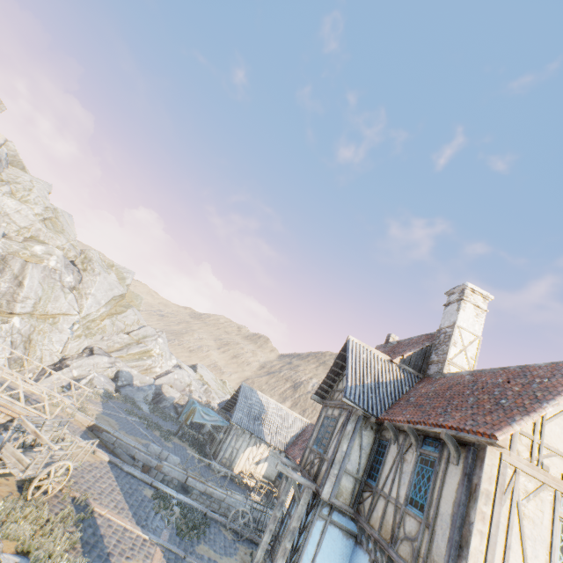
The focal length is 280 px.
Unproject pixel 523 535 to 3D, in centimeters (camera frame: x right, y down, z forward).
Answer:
(472, 494, 548)

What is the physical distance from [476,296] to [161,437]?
75.6 feet

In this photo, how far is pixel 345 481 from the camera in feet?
30.8

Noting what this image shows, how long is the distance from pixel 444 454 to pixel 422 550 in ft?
6.58

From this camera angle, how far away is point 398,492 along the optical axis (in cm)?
767

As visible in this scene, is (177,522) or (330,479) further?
(177,522)

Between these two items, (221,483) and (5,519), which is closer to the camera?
(5,519)

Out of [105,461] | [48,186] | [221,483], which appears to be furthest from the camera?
[48,186]

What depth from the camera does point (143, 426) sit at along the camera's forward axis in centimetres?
2206

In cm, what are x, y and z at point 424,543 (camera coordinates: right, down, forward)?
(312, 571, 614)

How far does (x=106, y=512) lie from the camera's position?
971cm

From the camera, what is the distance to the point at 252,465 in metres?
22.5

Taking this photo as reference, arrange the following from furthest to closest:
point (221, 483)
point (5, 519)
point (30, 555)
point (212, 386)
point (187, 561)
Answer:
point (212, 386)
point (221, 483)
point (187, 561)
point (5, 519)
point (30, 555)

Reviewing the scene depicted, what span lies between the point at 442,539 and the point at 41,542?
9548 millimetres

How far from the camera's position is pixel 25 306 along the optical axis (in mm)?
27578

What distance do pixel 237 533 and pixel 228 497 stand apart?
175 inches

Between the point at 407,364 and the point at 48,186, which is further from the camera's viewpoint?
the point at 48,186

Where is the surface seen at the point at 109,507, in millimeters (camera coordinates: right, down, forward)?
(-6233, 8178, 10203)

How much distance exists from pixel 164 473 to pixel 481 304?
19.7 metres

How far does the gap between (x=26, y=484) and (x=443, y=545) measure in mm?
11566

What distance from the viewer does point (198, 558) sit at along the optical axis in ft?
33.5

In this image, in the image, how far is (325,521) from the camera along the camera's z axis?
9.40m

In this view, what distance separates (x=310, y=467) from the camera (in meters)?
11.2
